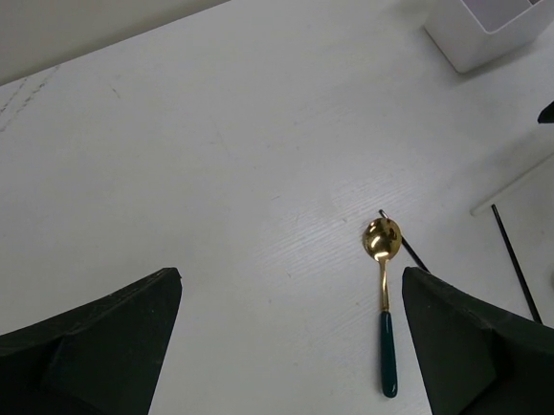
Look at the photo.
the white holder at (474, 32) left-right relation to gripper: right
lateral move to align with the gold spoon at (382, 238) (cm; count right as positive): +9.4
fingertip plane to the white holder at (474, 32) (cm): 37.2
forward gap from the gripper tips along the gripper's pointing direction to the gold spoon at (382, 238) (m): 0.175
